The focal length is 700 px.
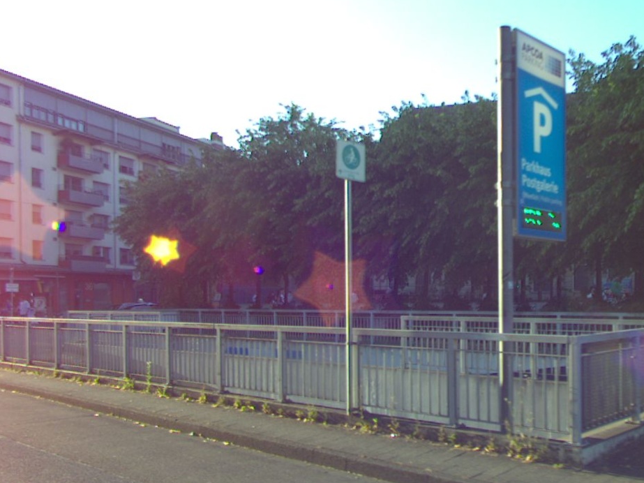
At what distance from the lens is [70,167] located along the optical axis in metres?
60.5

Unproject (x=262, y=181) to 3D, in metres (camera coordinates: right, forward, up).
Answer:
(-2.16, 27.31, 2.19)

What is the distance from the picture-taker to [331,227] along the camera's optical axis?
24.7 metres

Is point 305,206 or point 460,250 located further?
point 305,206

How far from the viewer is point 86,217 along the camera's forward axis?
2507 inches

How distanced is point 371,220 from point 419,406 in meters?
10.4

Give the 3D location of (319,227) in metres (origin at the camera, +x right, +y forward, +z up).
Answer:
(0.01, 25.45, 0.45)

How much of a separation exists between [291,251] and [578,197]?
39.0 feet

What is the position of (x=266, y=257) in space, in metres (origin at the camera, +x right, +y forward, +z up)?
(-1.97, 26.58, -0.63)

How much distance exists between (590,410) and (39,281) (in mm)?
54101

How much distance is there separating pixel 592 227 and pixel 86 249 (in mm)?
54039

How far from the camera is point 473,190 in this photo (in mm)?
20787

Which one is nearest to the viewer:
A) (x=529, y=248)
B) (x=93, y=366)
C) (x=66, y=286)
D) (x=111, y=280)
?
(x=93, y=366)

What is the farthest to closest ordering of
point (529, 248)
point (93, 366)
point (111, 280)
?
1. point (111, 280)
2. point (529, 248)
3. point (93, 366)

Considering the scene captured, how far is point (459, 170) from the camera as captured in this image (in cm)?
2082

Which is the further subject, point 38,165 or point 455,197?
point 38,165

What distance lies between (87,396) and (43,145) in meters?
53.2

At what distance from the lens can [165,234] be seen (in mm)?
29211

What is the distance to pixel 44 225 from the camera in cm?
5938

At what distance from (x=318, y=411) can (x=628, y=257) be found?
816 cm

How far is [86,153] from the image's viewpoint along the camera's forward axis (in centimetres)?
6403

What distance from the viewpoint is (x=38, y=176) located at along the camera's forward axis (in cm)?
5957

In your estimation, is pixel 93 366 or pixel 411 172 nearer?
pixel 93 366
